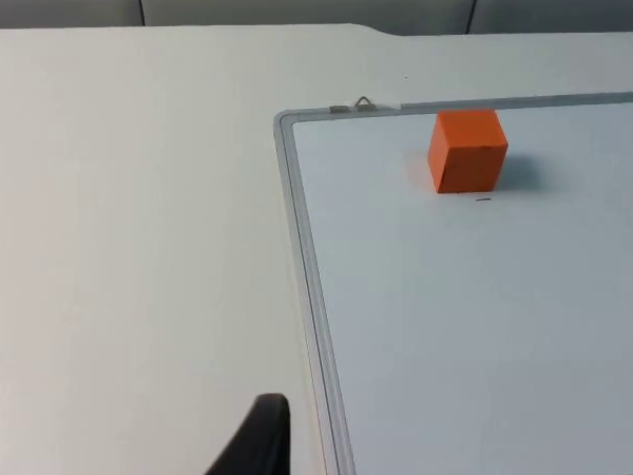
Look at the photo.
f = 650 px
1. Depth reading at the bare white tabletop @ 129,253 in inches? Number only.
19.9
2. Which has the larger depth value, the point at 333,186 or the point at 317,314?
point at 333,186
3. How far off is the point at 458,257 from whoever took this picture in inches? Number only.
20.1
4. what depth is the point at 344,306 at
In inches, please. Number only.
18.7
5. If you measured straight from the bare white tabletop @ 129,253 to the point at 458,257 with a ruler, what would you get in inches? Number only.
10.1
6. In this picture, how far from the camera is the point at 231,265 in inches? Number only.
19.7
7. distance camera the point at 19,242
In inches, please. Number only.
20.0
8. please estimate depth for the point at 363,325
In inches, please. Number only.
18.3
